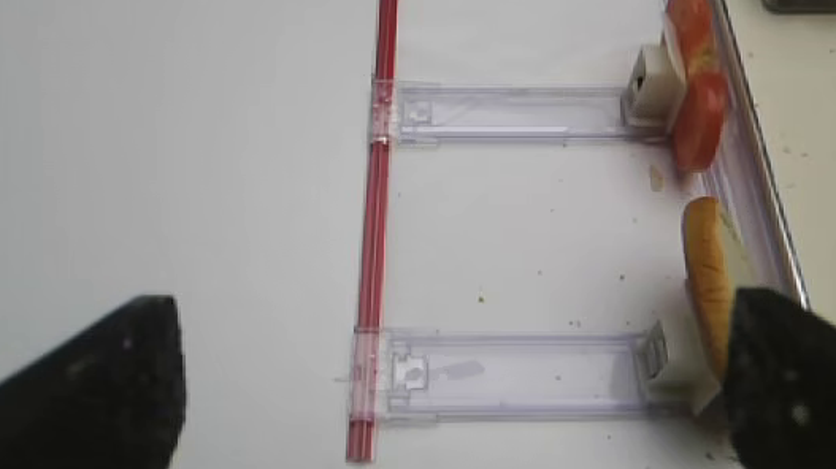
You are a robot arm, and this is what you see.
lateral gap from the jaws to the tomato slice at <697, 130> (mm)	111 right
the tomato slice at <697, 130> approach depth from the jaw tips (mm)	225
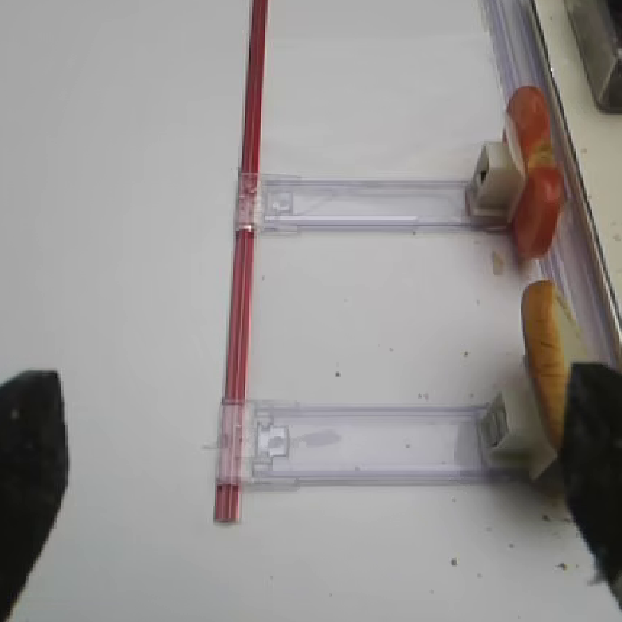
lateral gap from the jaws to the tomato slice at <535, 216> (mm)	111 right
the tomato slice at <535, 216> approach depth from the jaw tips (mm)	226
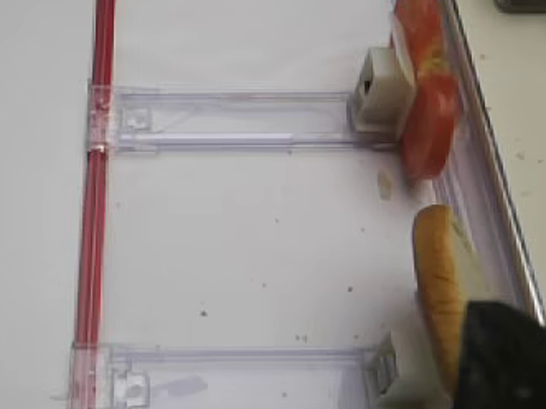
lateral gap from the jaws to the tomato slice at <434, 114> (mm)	113 right
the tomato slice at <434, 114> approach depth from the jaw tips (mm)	225
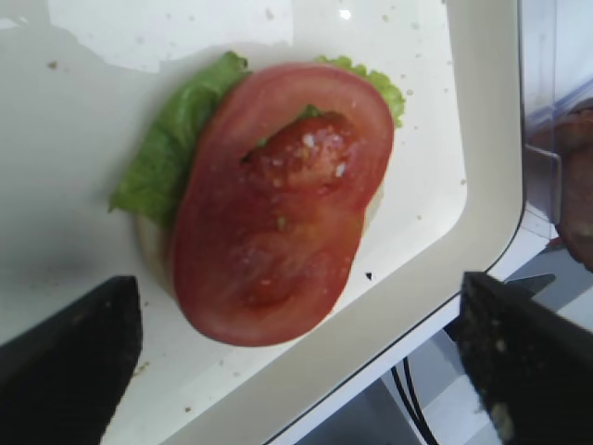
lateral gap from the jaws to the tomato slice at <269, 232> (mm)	9 left
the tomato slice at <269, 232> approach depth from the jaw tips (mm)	21
